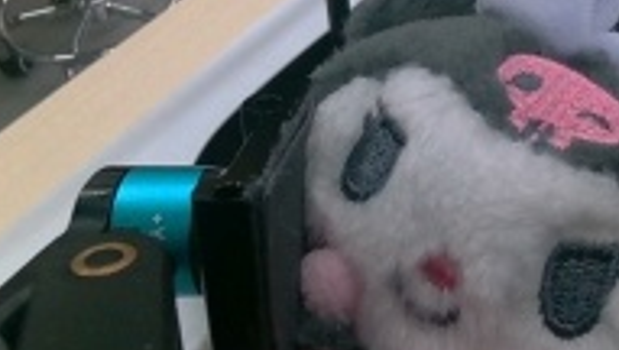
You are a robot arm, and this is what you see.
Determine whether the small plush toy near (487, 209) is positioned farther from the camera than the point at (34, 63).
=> no
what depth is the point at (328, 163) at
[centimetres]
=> It's roughly 9.5 centimetres from the lens.
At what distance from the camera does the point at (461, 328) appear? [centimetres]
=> The depth is 8.4 centimetres.
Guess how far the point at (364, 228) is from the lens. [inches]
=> The depth is 3.5 inches.
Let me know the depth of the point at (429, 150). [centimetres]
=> About 9.0 centimetres from the camera.
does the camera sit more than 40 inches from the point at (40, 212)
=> no
